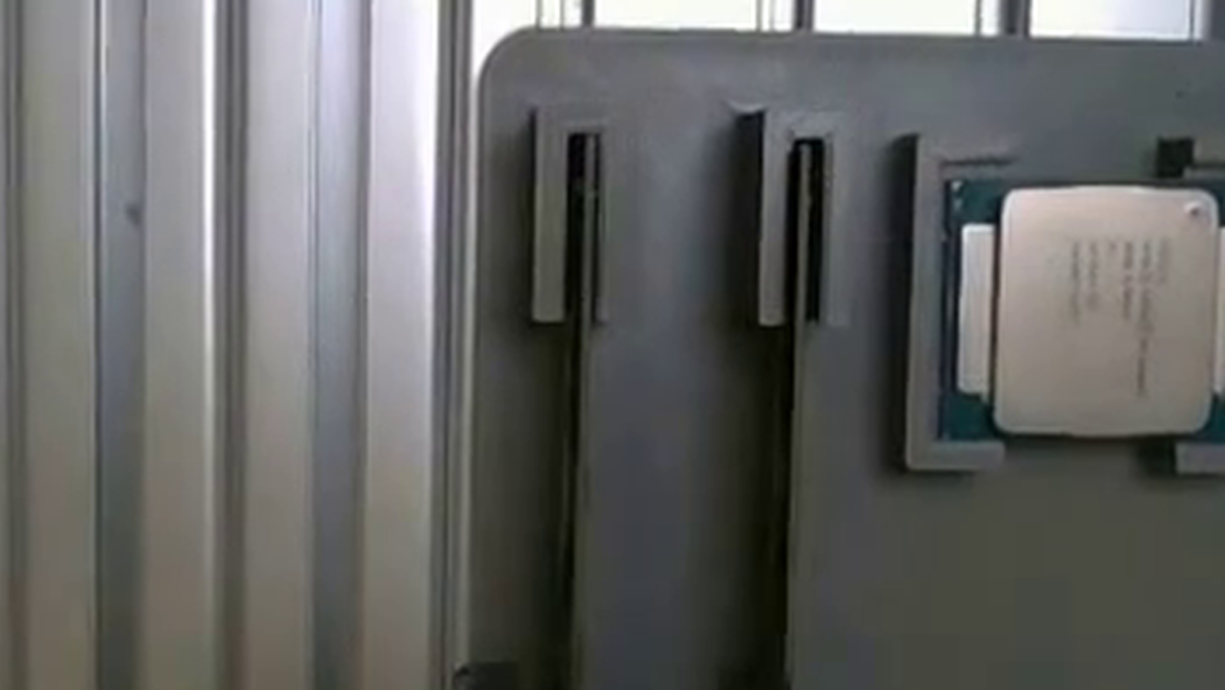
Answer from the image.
The 3D distance between the square silver processor near (1097, 341) and the grey parts holder near (1051, 639) comes to 0.06 metres.
The physical width of the square silver processor near (1097, 341) comes out to 0.04 metres.
The distance from the camera to the square silver processor near (1097, 341) comes out to 0.23 metres.
